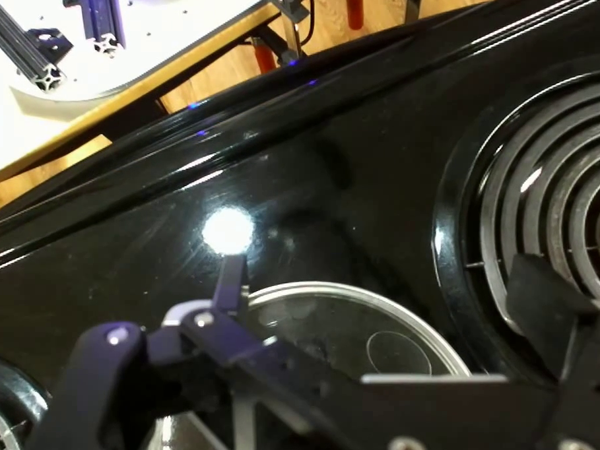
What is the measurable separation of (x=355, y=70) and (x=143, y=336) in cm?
25.1

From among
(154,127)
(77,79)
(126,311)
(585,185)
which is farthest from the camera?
(77,79)

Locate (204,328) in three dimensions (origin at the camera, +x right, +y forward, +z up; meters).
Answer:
(-0.022, 0.111, -0.024)

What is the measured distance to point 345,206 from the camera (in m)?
0.30

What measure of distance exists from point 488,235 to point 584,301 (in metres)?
0.15

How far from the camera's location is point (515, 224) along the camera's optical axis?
0.892ft

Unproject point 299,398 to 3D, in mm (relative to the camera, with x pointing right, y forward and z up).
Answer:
(0, 82, -29)

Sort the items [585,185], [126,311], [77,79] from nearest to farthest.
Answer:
[585,185] → [126,311] → [77,79]

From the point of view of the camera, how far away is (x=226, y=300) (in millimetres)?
126

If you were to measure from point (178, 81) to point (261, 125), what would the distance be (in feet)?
0.70

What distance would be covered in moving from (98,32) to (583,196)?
408mm

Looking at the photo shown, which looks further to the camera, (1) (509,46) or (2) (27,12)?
(2) (27,12)

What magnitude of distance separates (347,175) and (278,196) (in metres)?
0.04

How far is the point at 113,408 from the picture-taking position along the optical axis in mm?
85

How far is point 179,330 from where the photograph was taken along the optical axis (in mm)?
112

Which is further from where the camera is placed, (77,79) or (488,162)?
(77,79)

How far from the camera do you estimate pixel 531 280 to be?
0.484ft

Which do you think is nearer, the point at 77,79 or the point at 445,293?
the point at 445,293

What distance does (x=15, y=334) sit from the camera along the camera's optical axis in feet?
0.98

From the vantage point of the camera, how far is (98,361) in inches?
3.82

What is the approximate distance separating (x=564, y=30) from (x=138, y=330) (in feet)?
1.04

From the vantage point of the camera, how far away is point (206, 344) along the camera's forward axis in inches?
4.11

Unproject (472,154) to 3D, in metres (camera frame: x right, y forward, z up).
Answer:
(0.103, 0.292, 0.042)
